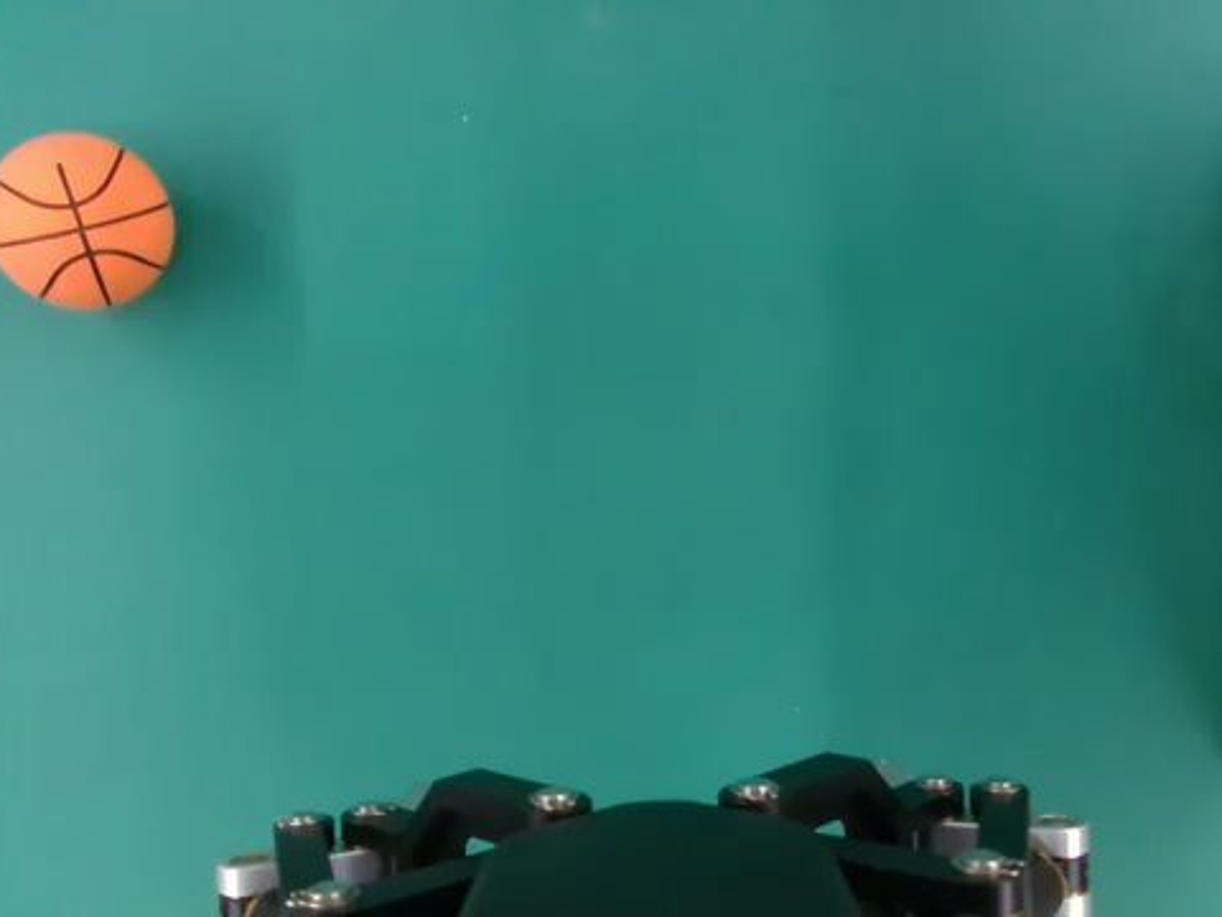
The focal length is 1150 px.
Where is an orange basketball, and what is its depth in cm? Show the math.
Position in the image: (77, 202)
Edges: (41, 296), (116, 145)
Apparent size = √((116 − 41)² + (296 − 145)²) = 169 px
True size ≈ 5.8 cm
Distance from the camera = focal length × true size / apparent size = 1150 × 5.8 / 169 = 39.5 cm
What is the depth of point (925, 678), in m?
0.450
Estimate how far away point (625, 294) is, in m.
0.445
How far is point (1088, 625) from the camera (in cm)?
45.1
